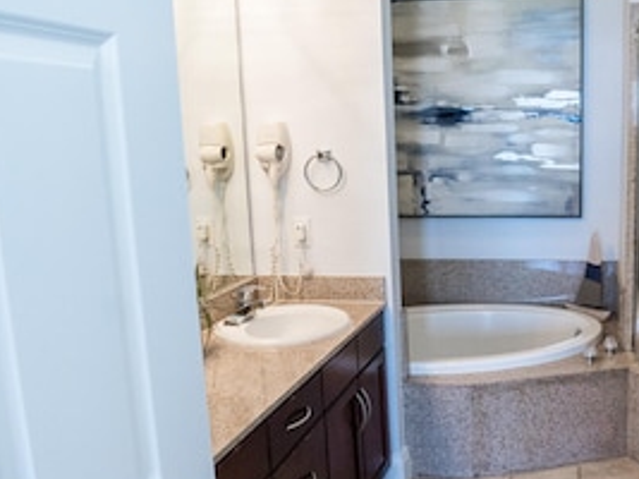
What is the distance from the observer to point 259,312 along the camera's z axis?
103 inches

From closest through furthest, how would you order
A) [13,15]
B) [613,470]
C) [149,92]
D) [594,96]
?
[13,15] → [149,92] → [613,470] → [594,96]

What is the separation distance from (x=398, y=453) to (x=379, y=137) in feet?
4.24

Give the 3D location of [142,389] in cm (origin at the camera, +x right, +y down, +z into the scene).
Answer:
(-20, 18, 88)

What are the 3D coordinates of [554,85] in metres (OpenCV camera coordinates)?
(1.20, -0.80, 3.26)

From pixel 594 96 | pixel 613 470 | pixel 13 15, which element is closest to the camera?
pixel 13 15

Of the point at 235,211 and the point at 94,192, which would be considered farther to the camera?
the point at 235,211

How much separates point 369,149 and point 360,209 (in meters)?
0.24

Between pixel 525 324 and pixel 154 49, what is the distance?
9.57 feet

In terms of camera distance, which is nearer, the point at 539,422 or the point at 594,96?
the point at 539,422

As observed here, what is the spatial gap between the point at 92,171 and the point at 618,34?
3.10 metres

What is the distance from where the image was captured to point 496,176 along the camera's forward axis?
3.44 metres

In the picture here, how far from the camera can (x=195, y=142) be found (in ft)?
8.26

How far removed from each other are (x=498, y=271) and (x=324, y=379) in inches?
69.8

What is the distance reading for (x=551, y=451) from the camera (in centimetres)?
274

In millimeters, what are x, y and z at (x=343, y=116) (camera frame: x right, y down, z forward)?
(113, -476, 2647)

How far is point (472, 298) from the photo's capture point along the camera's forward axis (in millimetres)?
3623

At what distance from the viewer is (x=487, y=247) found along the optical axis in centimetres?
358

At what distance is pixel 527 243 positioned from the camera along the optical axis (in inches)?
138

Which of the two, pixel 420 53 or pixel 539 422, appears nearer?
pixel 539 422

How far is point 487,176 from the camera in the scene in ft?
11.3

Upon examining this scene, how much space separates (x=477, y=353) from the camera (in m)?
3.49

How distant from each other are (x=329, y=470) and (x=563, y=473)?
118cm
